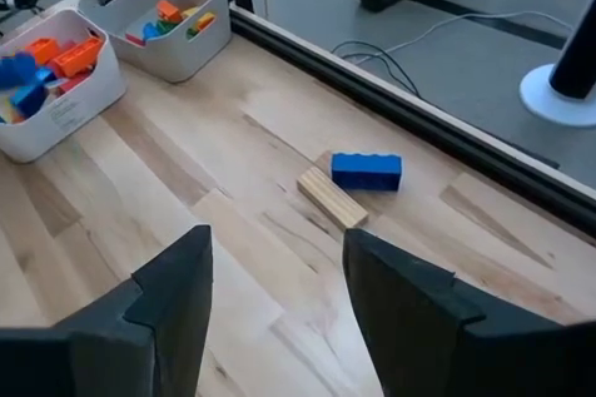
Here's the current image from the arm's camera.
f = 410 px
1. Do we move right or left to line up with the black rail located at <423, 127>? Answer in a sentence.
For the black rail located at <423, 127>, it's right.
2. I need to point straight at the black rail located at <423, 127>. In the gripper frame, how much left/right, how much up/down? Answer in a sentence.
The gripper should go 176 millimeters right and 44 millimeters down.
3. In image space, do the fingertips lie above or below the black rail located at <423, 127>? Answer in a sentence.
In the photo, the fingertips are below the black rail located at <423, 127>.
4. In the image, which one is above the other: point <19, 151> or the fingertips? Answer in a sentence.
Point <19, 151> appears above the fingertips in the image.
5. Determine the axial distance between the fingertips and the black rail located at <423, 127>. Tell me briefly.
Around 308 millimeters to go.
